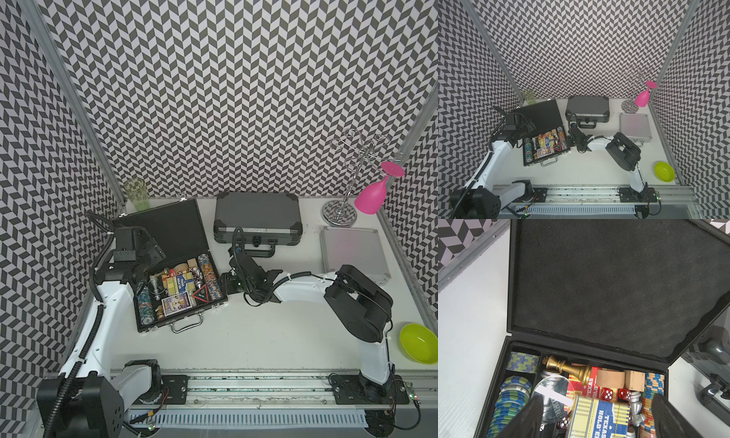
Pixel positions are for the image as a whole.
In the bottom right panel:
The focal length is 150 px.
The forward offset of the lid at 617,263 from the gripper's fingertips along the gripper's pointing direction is 12.4 centimeters.
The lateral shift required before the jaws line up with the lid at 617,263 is 4.4 centimeters to the right.
